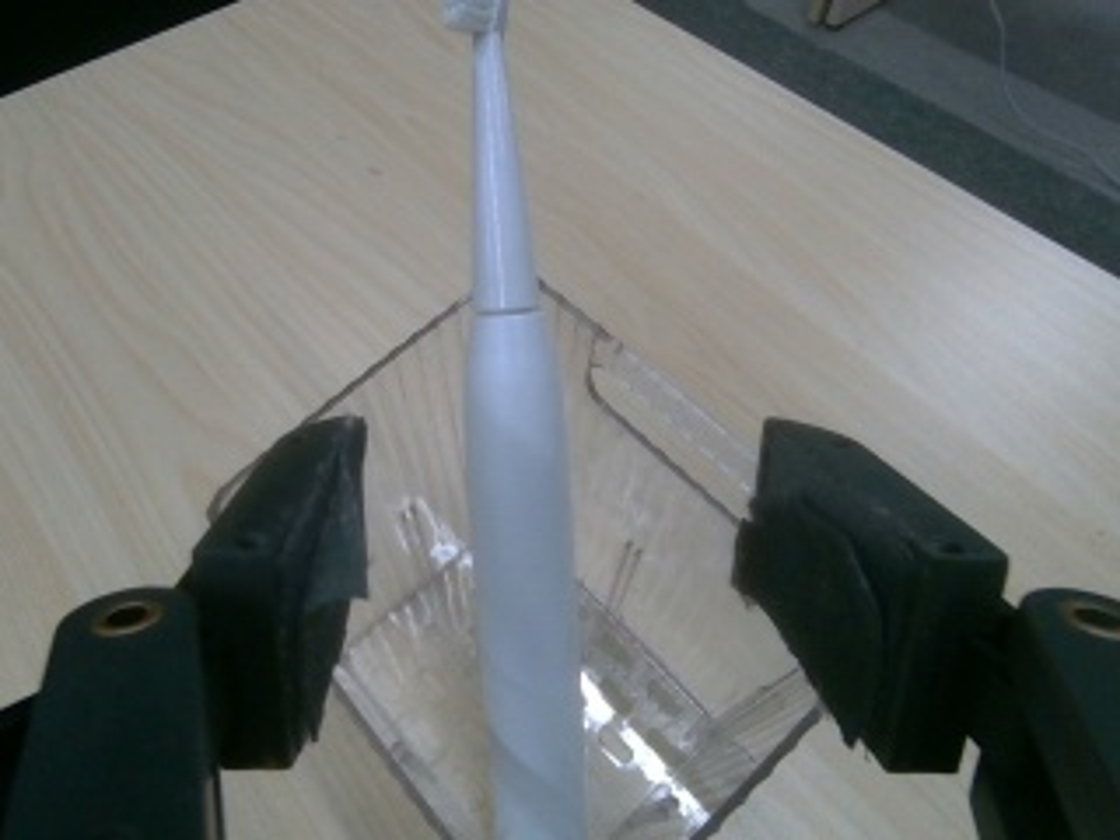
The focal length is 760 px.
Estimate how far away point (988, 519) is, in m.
0.27
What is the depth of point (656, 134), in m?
0.39
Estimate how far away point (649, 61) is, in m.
0.42
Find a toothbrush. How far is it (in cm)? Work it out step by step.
Location: (512, 393)
Endpoints: (467, 422), (562, 416)
Size in pixels = √((562 - 467)² + (422 - 416)²) = 95 px
True size ≈ 2.1 cm
Depth = focal length · true size / size in pixels = 760 · 2.1 / 95 = 16.8 cm
